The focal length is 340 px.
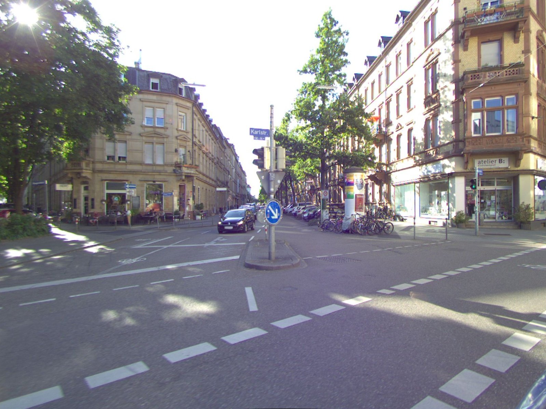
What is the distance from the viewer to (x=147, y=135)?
33767 mm

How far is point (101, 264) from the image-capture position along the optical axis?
31.6ft

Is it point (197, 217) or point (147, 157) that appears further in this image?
point (197, 217)

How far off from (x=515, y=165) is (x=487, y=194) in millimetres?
7016

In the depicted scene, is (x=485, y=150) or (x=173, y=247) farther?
(x=485, y=150)

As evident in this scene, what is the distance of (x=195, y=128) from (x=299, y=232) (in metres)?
23.2

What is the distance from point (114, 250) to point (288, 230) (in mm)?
11456

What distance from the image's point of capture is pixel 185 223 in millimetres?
30501

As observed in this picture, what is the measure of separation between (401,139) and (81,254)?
88.8ft

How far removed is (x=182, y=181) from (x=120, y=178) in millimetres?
5815

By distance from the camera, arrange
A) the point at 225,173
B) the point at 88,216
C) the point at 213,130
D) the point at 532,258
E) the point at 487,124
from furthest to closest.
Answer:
1. the point at 225,173
2. the point at 213,130
3. the point at 88,216
4. the point at 487,124
5. the point at 532,258

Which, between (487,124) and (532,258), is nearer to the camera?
(532,258)

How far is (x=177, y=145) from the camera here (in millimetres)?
35012

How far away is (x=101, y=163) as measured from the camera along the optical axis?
3239cm

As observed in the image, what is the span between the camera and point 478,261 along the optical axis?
8701mm

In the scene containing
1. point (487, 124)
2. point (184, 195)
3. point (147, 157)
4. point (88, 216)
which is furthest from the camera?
point (184, 195)

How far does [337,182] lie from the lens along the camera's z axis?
5103 centimetres

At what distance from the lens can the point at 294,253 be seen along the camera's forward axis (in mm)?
9973

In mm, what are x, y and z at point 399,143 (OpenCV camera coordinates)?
(11597, -5393, 30700)

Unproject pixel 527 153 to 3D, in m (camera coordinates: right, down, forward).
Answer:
(15.22, -2.95, 19.67)

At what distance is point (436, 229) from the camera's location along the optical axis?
19.7 metres

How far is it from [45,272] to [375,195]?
33.6 metres

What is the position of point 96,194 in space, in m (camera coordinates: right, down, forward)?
(-16.46, -0.87, 32.25)
